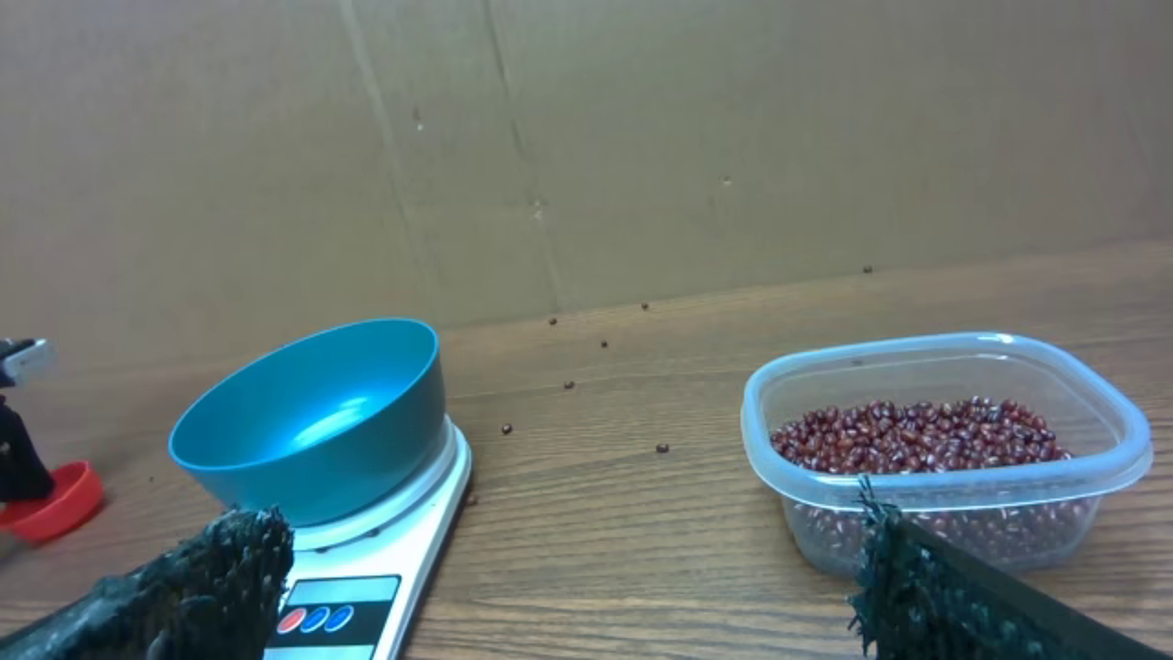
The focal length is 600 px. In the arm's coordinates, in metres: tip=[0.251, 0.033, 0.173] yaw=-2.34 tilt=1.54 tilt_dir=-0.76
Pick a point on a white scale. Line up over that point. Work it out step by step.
White scale: at (363, 556)
Spot straight below the gripper: below the picture
Gap right in the picture ≈ -0.164 m
Gap up in the picture ≈ 0.178 m
Picture right, in the arm's axes = (cos(yaw), sin(yaw)) = (cos(-2.34), sin(-2.34)) = (-0.696, -0.718)
Picture up, in the arm's axes = (-sin(yaw), cos(yaw)) = (0.718, -0.696)
Move = gap right * picture right + gap up * picture up = -0.164 * (-0.696, -0.718) + 0.178 * (0.718, -0.696) = (0.242, -0.006) m
Target = tip + move = (0.251, 0.033) + (0.242, -0.006) = (0.493, 0.027) m
Length of the move = sqrt(0.242^2 + (-0.006)^2) = 0.242 m
Lined up to begin with (within 0.02 m)? 0.242 >= 0.02, so no
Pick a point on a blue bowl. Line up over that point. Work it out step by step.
Blue bowl: at (319, 391)
Spot straight below the gripper: below the picture
Gap right in the picture ≈ -0.230 m
Gap up in the picture ≈ 0.311 m
Picture right, in the arm's axes = (cos(yaw), sin(yaw)) = (cos(-2.34), sin(-2.34)) = (-0.696, -0.718)
Picture up, in the arm's axes = (-sin(yaw), cos(yaw)) = (0.718, -0.696)
Move = gap right * picture right + gap up * picture up = -0.230 * (-0.696, -0.718) + 0.311 * (0.718, -0.696) = (0.383, -0.051) m
Target = tip + move = (0.251, 0.033) + (0.383, -0.051) = (0.634, -0.018) m
Length of the move = sqrt(0.383^2 + (-0.051)^2) = 0.386 m
Lined up to begin with (within 0.02 m)? 0.386 >= 0.02, so no
